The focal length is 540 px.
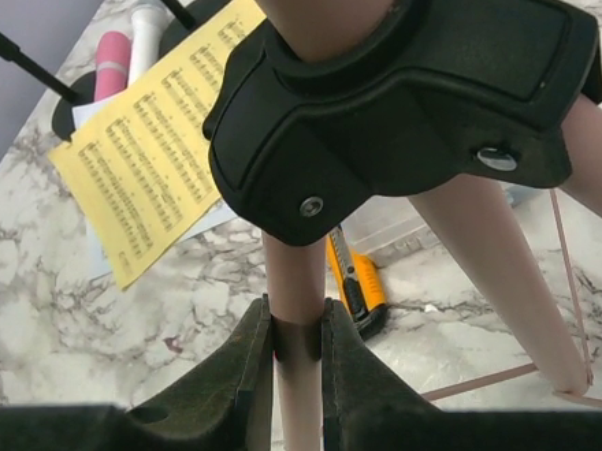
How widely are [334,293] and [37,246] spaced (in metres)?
0.431

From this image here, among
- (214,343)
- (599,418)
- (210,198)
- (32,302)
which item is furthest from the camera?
(32,302)

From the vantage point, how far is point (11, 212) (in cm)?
73.5

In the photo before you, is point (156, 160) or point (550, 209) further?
point (156, 160)

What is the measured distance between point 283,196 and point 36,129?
826 mm

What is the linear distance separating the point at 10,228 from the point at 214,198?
35.9 cm

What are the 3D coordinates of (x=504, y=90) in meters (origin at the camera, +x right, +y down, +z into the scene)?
(0.030, -0.020, 0.079)

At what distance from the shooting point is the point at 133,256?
0.548 metres

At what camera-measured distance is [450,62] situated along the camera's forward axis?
0.268ft

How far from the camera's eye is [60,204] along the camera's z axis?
0.673 meters

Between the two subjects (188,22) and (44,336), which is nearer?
(44,336)

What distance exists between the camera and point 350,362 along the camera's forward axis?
0.316 feet

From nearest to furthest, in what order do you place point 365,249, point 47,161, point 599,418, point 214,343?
point 599,418
point 365,249
point 214,343
point 47,161

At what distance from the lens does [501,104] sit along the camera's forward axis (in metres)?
0.079

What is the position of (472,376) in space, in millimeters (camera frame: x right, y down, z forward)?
(105, 93, 321)

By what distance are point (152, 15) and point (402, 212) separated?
18.86 inches

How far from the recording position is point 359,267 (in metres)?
0.382

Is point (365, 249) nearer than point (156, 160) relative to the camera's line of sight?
Yes

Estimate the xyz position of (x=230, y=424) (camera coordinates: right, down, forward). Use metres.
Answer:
(-0.009, 0.026, 0.070)

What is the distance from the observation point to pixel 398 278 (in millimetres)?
379

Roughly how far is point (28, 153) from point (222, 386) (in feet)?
2.639

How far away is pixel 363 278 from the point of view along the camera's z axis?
14.76 inches
